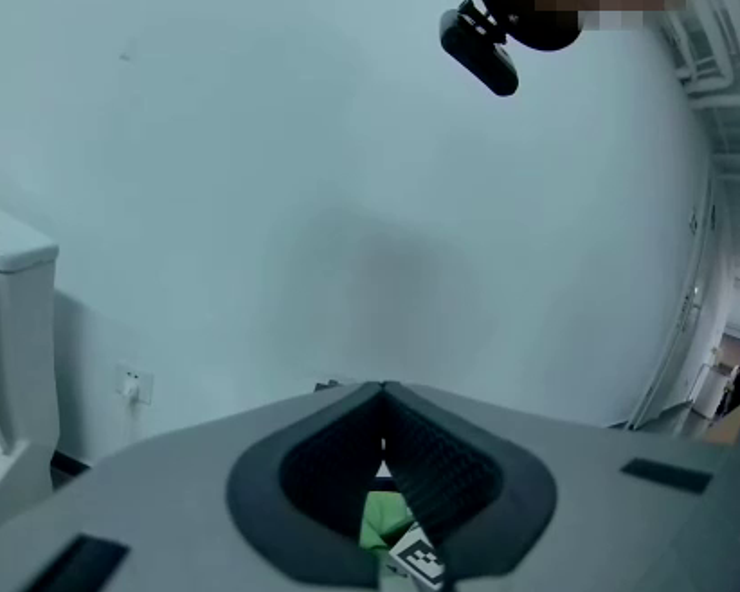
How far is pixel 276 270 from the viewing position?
18.69 inches

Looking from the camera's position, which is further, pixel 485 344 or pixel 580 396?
pixel 580 396

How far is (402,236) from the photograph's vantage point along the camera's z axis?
519 millimetres

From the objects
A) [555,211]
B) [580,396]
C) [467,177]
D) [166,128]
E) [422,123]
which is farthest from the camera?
[580,396]

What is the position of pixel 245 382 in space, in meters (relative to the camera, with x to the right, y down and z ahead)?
(-0.253, 0.182, 0.530)

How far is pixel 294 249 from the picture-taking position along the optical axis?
471 mm

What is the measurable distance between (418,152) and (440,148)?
51mm

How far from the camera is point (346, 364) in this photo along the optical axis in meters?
0.58

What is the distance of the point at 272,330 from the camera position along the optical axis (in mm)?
509

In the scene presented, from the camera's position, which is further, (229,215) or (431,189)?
(431,189)

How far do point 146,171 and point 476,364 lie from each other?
834 millimetres

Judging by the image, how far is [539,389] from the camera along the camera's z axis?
82.6 centimetres

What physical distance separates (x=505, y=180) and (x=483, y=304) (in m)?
0.30

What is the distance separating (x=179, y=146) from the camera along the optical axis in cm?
35.9

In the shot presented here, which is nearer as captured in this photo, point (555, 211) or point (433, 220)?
point (433, 220)

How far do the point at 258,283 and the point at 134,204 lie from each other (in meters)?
0.27

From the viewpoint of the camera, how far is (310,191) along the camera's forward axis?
1.460 feet

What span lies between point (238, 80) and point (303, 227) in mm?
288

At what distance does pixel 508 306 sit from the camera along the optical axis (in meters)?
0.66

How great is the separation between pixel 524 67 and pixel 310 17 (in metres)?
0.52

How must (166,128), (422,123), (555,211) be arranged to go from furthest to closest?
(555,211), (422,123), (166,128)

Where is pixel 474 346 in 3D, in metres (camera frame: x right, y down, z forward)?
(0.263, 0.132, 0.666)

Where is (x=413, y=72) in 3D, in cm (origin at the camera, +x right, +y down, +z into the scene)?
(8.5, -43.2, 41.7)
